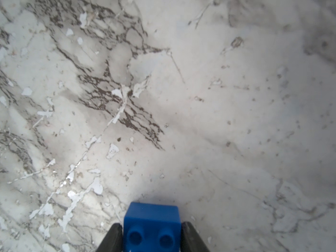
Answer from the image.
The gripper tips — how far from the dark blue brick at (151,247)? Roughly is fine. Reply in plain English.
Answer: Measured at the fingertips, my distance to the dark blue brick at (151,247) is 1 cm.
